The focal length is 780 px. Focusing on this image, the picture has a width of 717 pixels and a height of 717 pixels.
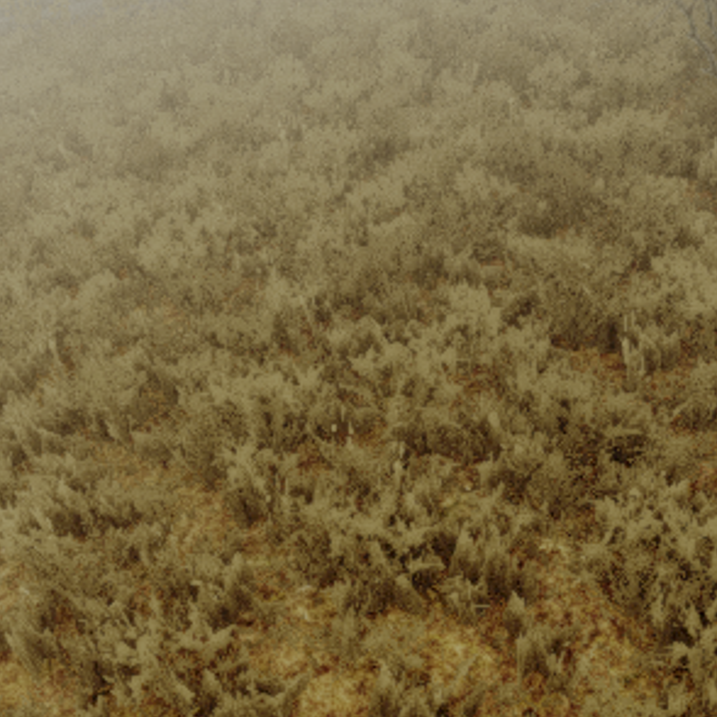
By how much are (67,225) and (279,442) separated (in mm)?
3857

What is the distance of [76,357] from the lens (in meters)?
5.57

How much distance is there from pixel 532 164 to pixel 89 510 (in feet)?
16.8

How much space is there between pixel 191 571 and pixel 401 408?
1.61 m

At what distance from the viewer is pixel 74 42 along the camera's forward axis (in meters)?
13.2

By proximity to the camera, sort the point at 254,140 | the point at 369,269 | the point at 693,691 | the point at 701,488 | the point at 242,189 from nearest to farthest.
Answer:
the point at 693,691 → the point at 701,488 → the point at 369,269 → the point at 242,189 → the point at 254,140

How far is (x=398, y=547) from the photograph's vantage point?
3.81 m

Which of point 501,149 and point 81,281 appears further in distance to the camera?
point 501,149

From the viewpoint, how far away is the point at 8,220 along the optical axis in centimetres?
755

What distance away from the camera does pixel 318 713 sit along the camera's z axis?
358 centimetres

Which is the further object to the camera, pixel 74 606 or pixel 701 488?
pixel 701 488

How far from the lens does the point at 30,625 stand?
3674 mm

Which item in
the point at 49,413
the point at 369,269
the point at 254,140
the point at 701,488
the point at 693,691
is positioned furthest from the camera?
the point at 254,140

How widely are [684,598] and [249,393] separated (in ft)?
7.84

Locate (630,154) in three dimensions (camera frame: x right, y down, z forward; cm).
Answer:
(223, -170, 713)

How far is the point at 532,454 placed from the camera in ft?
14.2

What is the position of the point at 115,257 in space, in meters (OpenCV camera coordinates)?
(-2.31, -0.95, 7.14)

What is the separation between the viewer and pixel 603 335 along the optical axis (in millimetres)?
5485

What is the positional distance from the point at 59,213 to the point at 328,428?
4562mm

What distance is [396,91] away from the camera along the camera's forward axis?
8.36 metres

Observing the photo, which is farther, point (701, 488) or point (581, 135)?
point (581, 135)

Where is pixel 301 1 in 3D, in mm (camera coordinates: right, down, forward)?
(-1032, -5899, 13216)

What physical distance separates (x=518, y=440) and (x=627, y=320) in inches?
55.7
